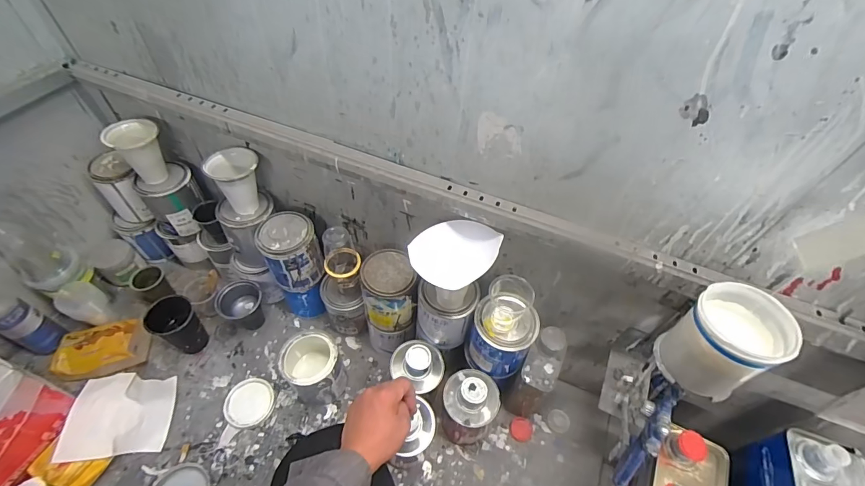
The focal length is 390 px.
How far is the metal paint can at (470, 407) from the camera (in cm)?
73.9
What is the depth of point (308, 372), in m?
0.740
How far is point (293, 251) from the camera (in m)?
0.742
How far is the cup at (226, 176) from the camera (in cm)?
73.0
